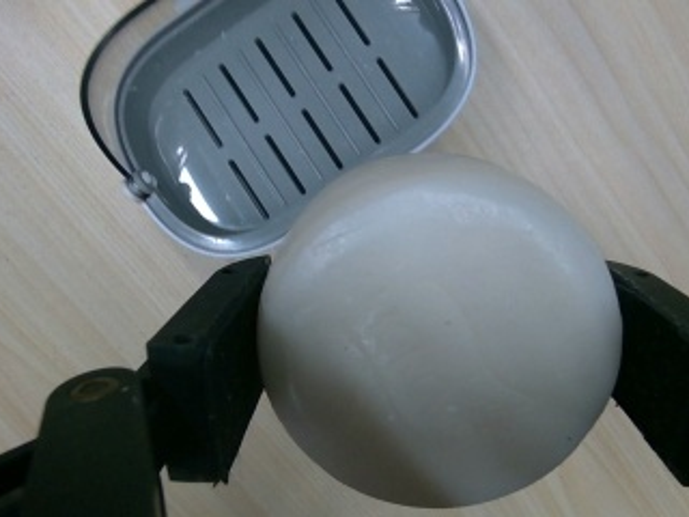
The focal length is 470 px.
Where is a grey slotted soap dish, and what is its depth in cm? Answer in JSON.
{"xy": [248, 93], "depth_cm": 19.9}
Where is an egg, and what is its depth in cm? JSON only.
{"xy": [440, 319], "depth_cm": 7.5}
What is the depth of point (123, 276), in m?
0.214
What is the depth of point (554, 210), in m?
0.078
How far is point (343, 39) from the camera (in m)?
0.197
